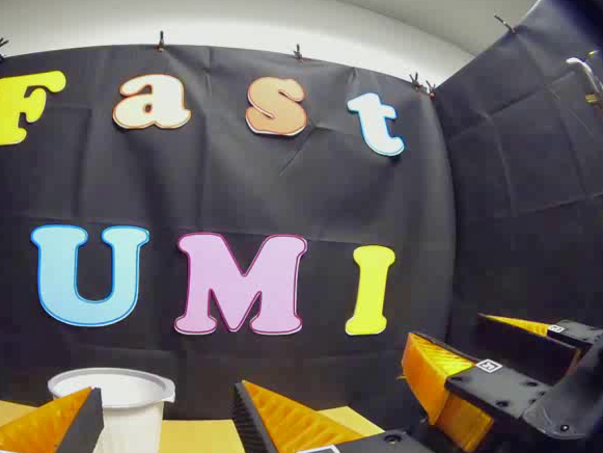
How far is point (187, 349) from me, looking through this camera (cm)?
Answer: 75.2 cm.
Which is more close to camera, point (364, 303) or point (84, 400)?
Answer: Point (84, 400).
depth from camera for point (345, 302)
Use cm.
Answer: 94.5 cm.
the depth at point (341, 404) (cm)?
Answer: 91.0 cm.
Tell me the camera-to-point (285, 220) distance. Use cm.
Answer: 91.5 cm.
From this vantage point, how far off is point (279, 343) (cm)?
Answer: 84.6 cm.
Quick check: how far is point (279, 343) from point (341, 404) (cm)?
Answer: 34.3 cm.
